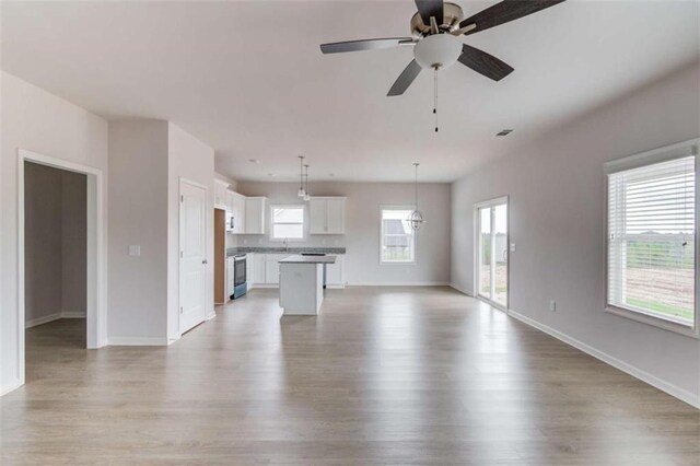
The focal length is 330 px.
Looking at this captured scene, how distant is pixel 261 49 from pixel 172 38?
62 centimetres

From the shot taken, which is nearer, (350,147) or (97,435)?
(97,435)

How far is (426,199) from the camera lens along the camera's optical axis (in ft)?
29.4

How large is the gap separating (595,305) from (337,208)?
19.6ft

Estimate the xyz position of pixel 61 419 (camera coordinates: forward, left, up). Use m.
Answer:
(2.46, 2.13, -1.38)

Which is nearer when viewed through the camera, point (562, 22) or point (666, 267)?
point (562, 22)

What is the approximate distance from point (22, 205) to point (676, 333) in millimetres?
5864

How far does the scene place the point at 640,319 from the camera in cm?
319

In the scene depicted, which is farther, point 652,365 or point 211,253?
point 211,253

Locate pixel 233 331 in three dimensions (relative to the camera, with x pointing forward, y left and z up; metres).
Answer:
(4.68, 1.64, -1.39)

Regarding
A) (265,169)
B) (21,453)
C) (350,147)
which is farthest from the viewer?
(265,169)

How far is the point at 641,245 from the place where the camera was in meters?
3.28

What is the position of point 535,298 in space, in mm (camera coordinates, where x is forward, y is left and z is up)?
(4969, -2767, -971)

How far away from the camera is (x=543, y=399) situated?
2.76 m

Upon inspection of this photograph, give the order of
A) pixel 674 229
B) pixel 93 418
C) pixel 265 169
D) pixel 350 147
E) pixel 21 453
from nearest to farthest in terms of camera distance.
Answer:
pixel 21 453 < pixel 93 418 < pixel 674 229 < pixel 350 147 < pixel 265 169

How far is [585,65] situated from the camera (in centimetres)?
271

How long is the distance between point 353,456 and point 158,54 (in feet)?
10.5

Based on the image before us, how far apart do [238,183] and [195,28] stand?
271 inches

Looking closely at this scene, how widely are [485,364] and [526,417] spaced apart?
1013 mm

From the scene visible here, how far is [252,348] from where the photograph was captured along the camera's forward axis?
4.00 meters

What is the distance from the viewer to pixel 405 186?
8961mm

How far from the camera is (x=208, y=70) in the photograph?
282cm

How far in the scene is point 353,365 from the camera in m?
3.47
